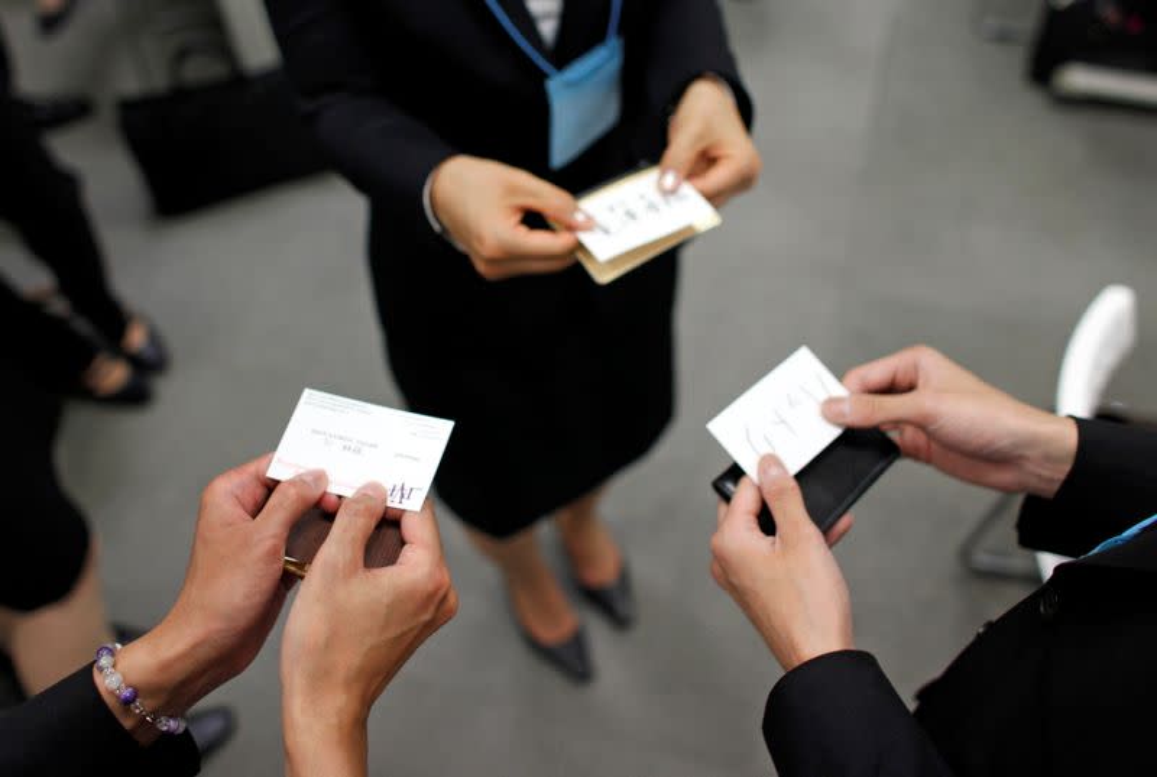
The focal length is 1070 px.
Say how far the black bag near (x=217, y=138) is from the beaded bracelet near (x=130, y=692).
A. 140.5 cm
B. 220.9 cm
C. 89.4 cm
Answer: A. 140.5 cm
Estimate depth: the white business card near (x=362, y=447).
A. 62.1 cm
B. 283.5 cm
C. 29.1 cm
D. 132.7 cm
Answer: A. 62.1 cm
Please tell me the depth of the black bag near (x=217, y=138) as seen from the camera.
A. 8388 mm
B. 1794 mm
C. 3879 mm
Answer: B. 1794 mm
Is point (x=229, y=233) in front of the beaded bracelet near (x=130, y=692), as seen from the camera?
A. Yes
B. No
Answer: B. No
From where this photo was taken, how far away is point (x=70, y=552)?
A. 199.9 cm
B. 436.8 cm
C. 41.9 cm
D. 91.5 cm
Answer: D. 91.5 cm
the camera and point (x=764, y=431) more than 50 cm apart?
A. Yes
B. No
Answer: A. Yes
